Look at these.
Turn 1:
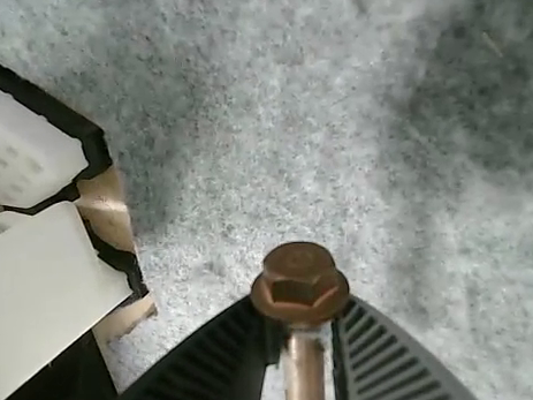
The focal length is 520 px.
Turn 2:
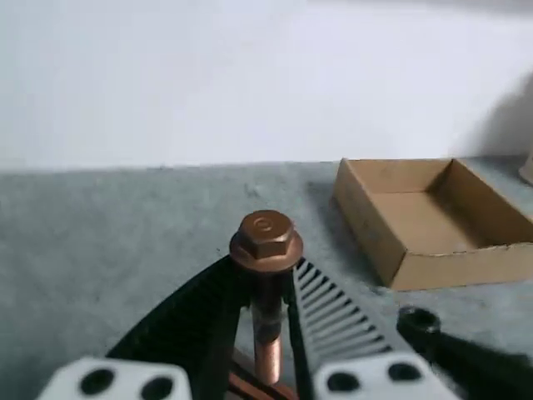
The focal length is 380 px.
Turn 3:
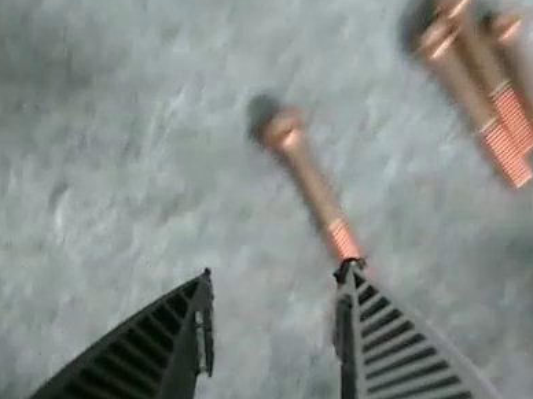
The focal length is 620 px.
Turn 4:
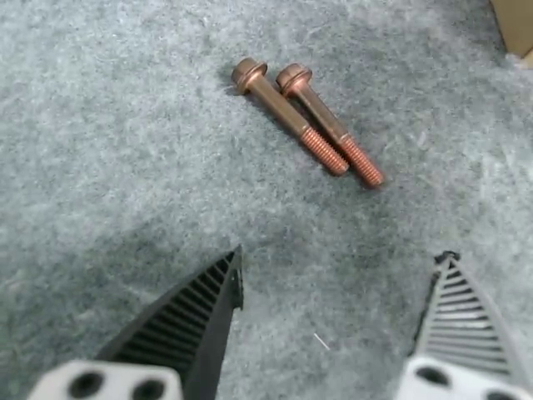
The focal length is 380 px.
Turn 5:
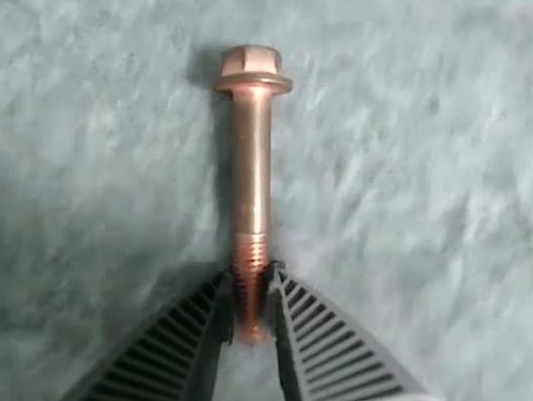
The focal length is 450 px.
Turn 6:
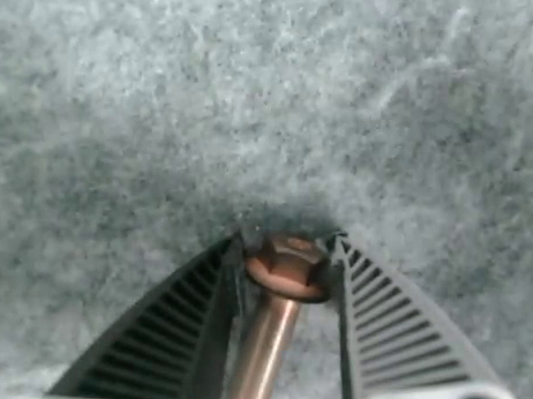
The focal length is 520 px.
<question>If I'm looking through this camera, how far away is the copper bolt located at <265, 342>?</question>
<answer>0.118m</answer>
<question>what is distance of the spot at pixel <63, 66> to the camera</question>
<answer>0.117m</answer>
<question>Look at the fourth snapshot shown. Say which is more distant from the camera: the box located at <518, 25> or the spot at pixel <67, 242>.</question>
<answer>the box located at <518, 25></answer>
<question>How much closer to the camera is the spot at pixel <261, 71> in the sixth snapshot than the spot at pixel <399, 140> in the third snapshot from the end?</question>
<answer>0.087m</answer>
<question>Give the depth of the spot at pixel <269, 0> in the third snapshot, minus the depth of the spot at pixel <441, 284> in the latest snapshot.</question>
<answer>0.117m</answer>
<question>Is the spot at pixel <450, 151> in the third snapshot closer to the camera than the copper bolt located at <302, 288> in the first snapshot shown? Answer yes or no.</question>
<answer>no</answer>
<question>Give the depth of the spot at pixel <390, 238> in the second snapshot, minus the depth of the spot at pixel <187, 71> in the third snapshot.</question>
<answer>0.126m</answer>
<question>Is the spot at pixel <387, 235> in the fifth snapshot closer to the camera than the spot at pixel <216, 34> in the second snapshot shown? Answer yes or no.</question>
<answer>yes</answer>
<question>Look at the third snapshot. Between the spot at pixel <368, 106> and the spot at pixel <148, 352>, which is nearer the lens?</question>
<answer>the spot at pixel <148, 352></answer>
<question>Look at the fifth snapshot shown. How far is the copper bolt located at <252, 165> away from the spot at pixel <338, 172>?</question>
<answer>0.027m</answer>
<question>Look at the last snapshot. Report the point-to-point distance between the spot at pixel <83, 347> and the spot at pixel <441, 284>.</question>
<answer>0.087m</answer>
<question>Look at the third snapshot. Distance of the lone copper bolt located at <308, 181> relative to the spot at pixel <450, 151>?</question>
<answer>0.060m</answer>
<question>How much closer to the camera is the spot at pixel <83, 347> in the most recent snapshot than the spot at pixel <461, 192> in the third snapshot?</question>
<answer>0.122m</answer>
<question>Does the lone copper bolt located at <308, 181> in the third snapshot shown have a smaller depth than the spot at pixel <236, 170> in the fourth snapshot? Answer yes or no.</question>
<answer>no</answer>
